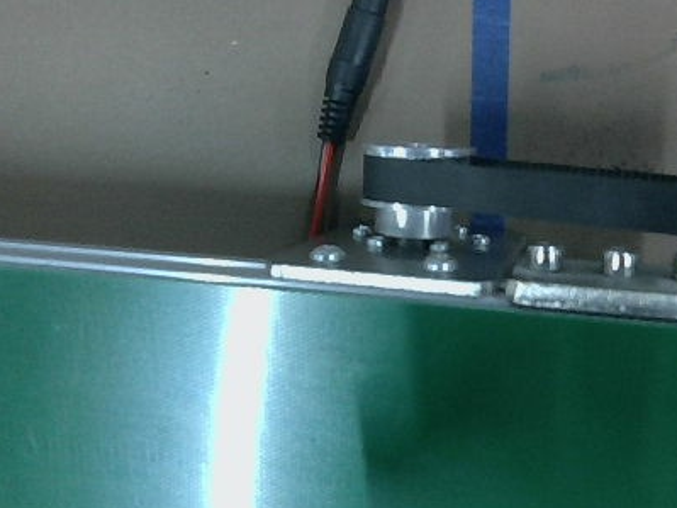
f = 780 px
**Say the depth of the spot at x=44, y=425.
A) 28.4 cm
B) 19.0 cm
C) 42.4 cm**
B) 19.0 cm

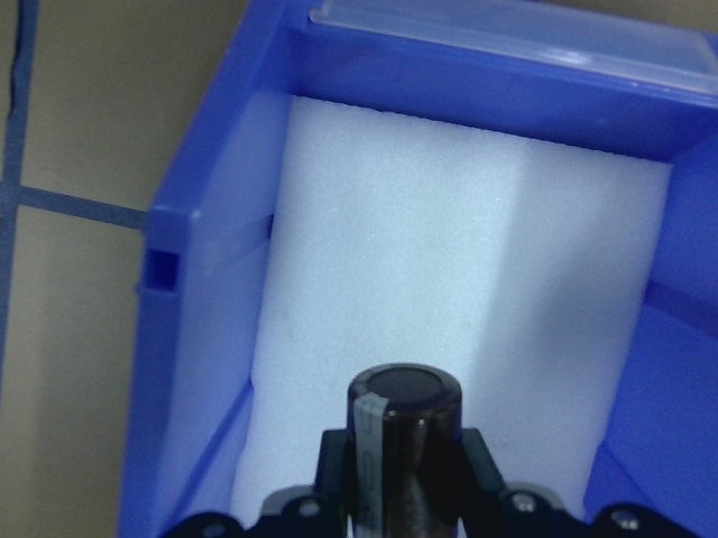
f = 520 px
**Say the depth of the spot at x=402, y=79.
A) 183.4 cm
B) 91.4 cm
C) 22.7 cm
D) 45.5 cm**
C) 22.7 cm

